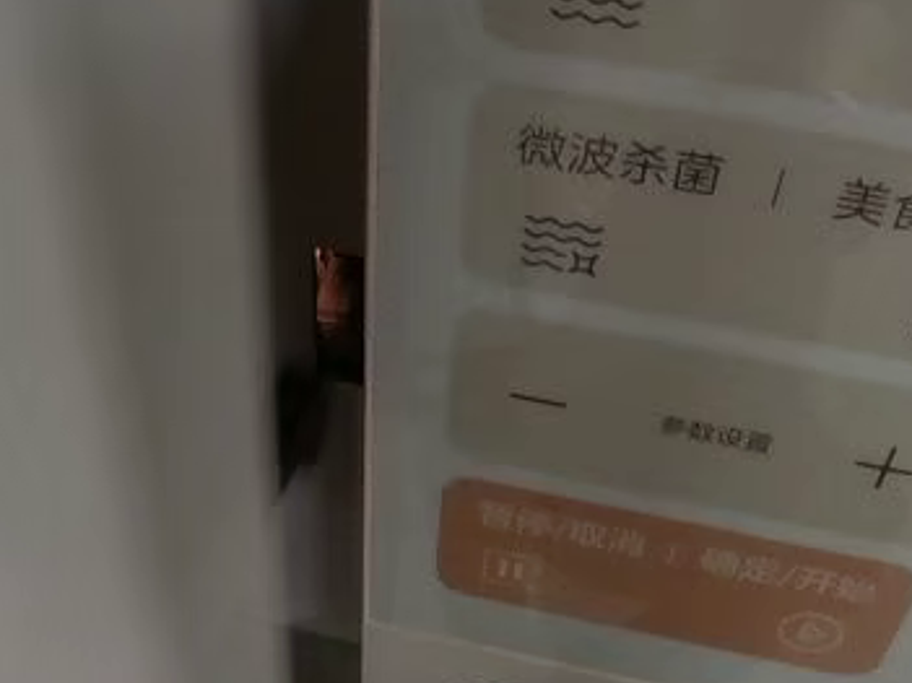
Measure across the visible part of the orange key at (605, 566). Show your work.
True size ≈ 5.9 cm
Edges: (440, 533), (901, 626)
Apparent size = √((901 - 440)² + (626 - 533)²) = 470 px
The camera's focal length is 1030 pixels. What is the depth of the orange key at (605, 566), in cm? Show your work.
Distance = focal length · true size / apparent size = 1030 · 5.9 / 470 = 12.9 cm
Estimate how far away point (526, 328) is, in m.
0.111
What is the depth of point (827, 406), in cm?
10.8
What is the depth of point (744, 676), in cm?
13.9
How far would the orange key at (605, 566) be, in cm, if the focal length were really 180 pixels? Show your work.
Distance = focal length · true size / apparent size = 180 · 5.9 / 470 = 2.3 cm
